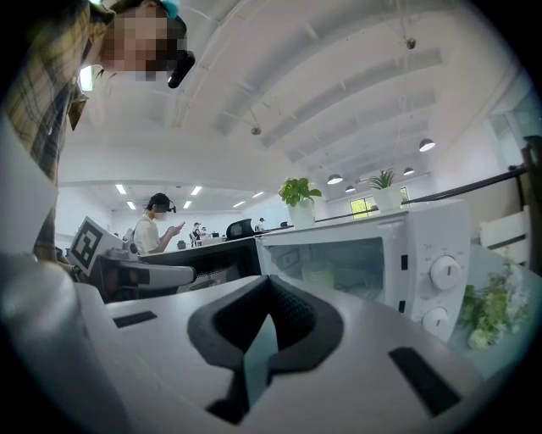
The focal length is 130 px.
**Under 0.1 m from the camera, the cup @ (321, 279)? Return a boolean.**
false

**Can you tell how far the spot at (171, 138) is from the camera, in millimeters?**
2040

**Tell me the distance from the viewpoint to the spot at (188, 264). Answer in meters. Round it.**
0.24

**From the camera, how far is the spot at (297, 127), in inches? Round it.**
121

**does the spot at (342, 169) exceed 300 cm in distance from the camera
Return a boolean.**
true

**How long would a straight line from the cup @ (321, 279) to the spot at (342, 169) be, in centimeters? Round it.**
557

